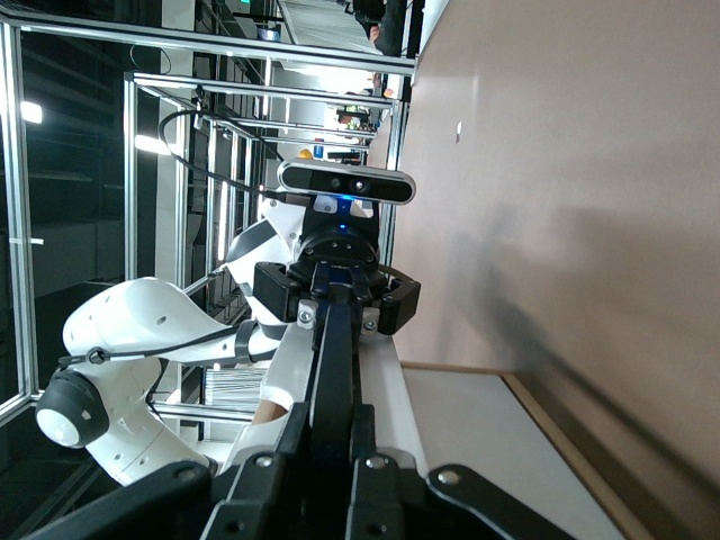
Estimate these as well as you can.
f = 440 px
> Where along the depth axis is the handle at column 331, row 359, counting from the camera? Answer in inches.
6.8
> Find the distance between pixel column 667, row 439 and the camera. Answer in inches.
7.5
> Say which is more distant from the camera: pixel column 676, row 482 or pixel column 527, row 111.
pixel column 527, row 111
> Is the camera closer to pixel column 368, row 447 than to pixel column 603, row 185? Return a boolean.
True
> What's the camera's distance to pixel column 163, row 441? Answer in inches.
26.0
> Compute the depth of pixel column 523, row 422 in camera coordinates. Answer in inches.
11.4
